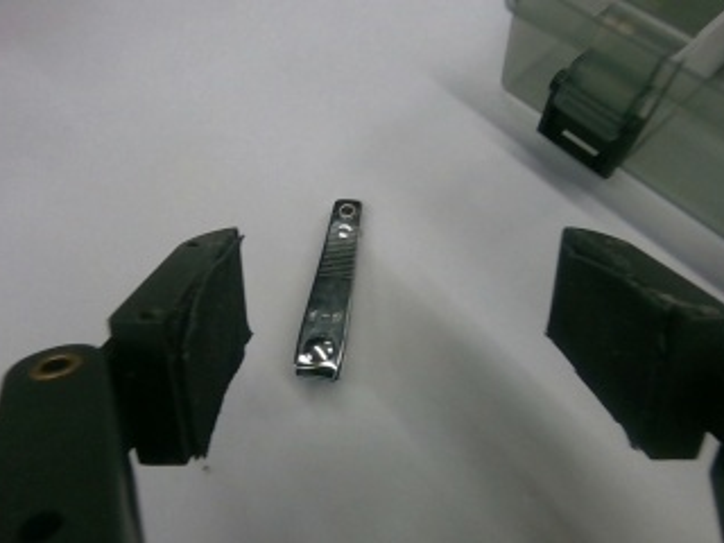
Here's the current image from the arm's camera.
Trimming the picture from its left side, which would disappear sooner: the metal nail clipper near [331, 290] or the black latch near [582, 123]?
The metal nail clipper.
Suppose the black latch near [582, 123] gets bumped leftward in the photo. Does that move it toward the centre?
Yes.
